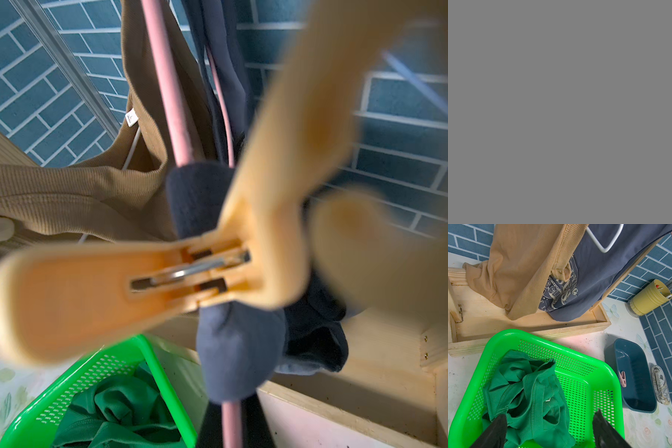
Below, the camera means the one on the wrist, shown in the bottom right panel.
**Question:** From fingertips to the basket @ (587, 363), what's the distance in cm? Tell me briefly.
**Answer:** Something like 29.4 cm.

